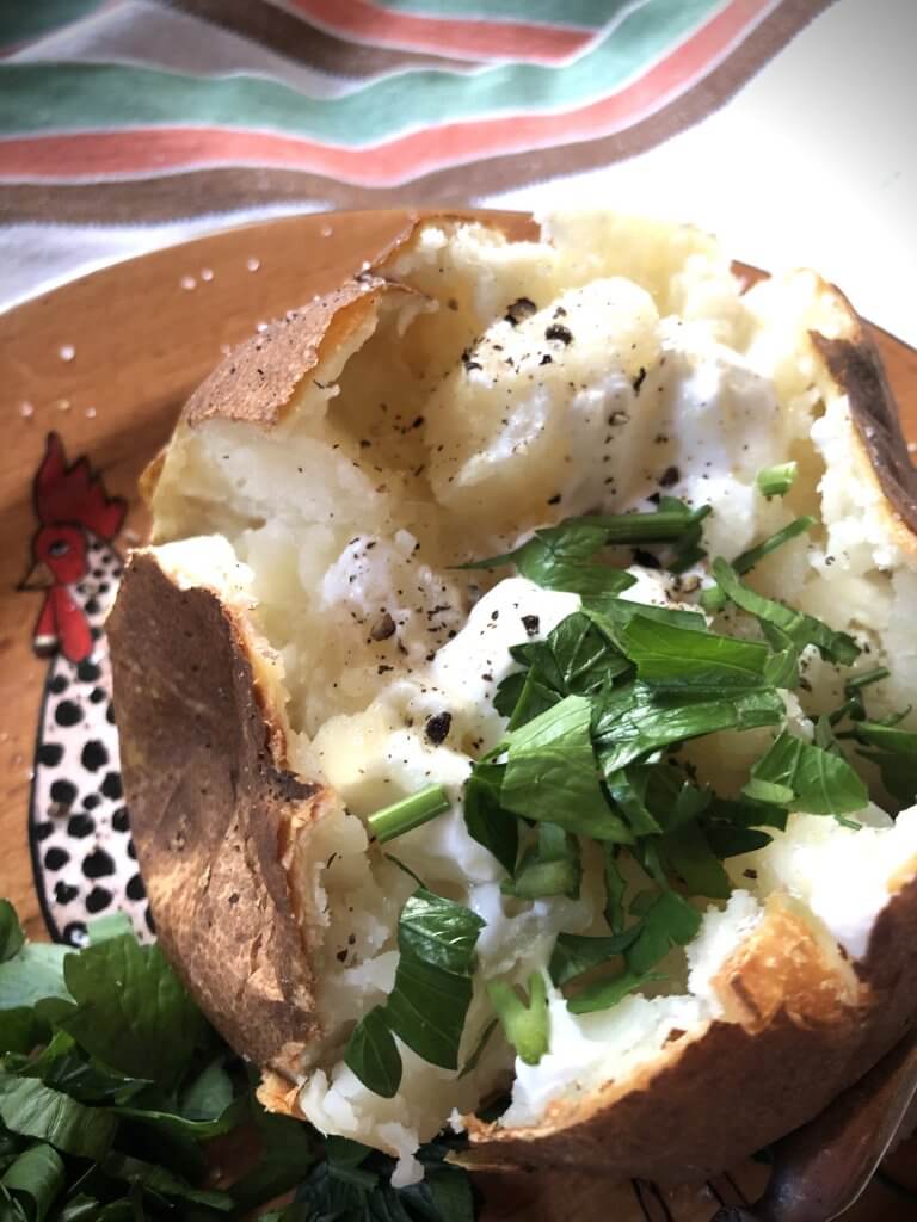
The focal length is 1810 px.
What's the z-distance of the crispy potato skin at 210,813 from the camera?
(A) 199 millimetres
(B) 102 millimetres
(A) 199 millimetres

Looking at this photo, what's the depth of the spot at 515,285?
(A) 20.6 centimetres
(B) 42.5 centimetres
(A) 20.6 centimetres

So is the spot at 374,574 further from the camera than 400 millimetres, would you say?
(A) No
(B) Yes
(A) No

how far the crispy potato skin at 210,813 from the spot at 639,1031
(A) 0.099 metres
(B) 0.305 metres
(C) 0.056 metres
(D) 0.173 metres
(C) 0.056 metres

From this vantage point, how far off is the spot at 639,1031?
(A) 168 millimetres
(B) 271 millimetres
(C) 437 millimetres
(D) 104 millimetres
(A) 168 millimetres

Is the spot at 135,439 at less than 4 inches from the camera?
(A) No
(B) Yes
(A) No

